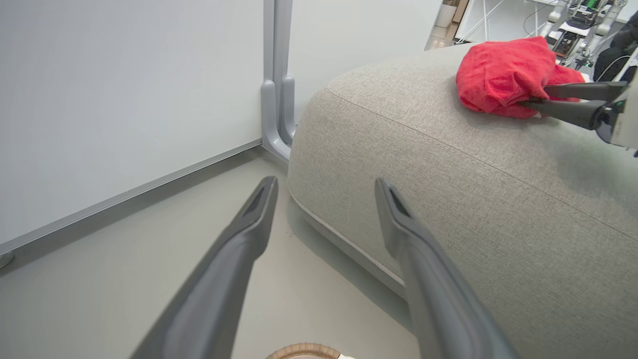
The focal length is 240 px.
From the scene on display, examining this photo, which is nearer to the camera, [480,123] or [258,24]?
[480,123]

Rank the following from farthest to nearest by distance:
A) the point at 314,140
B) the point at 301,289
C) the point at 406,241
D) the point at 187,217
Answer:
the point at 187,217 → the point at 301,289 → the point at 314,140 → the point at 406,241

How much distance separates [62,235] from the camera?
48.5 centimetres

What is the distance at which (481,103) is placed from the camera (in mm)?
286

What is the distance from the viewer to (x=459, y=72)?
34.8 centimetres

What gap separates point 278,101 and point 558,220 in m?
0.647

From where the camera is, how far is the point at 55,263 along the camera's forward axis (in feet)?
1.447

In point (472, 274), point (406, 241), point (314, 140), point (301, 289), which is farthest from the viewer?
point (301, 289)

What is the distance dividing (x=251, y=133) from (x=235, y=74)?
174mm

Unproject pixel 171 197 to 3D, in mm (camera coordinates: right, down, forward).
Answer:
(-380, 20, 613)

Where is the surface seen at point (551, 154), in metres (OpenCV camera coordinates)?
(0.267, -0.041, 0.270)

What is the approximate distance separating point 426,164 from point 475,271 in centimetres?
14.8

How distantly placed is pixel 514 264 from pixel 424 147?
16.9cm

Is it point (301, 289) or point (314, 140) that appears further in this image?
point (301, 289)

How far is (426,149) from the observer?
1.003ft

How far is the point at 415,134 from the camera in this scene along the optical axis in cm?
31.5

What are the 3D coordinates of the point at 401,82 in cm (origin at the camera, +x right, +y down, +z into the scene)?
(12.8, -17.0, 37.9)

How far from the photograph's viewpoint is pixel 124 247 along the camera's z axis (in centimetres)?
49.2

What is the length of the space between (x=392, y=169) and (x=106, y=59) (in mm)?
482

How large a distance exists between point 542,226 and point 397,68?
0.334 metres

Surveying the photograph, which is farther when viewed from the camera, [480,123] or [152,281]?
[152,281]

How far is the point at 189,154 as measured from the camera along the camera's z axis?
580 mm

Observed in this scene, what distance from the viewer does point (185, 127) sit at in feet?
1.761
